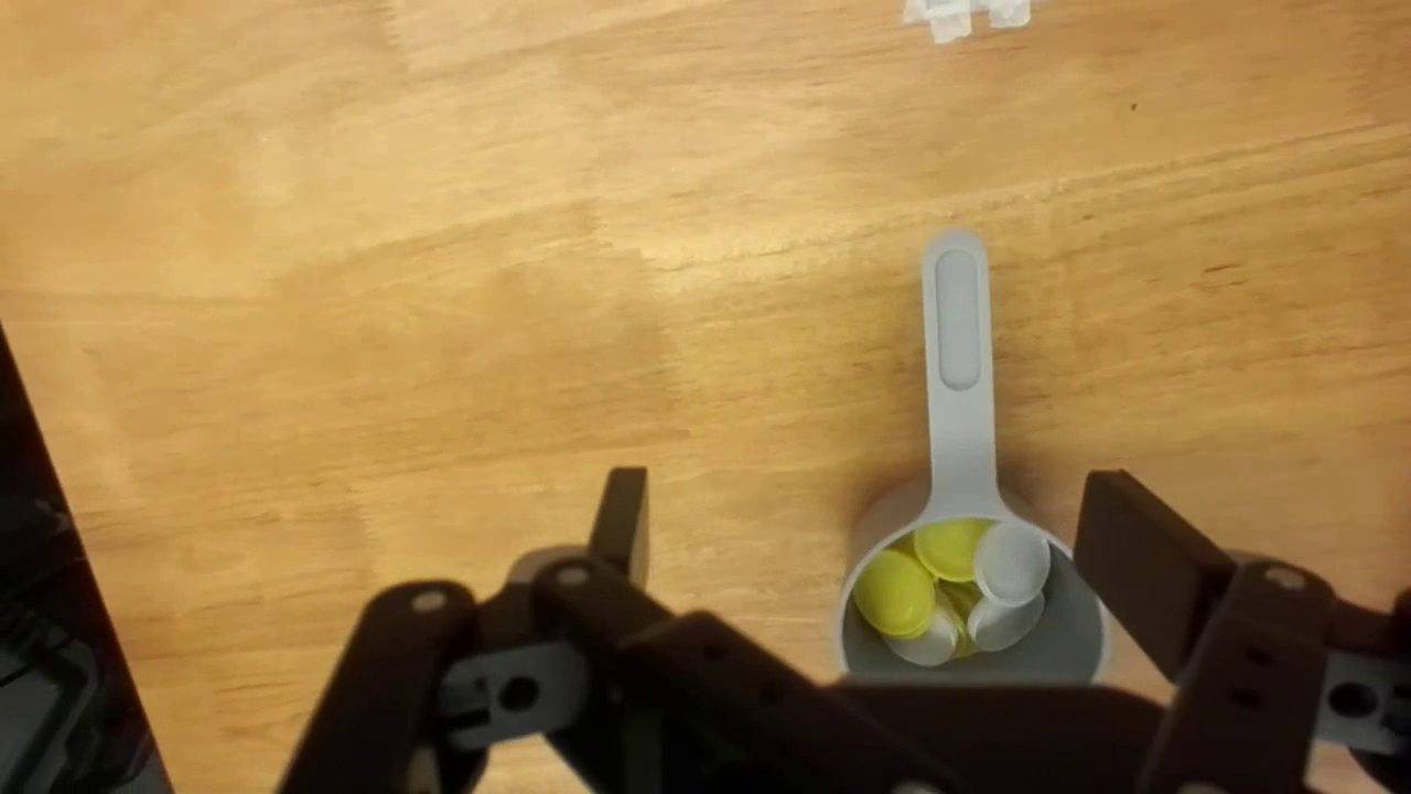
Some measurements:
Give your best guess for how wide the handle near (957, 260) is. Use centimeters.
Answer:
1.9 centimeters, roughly.
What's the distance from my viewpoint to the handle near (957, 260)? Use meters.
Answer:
It's 0.237 meters away.
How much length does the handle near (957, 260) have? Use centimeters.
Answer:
Approximately 7.9 centimeters.
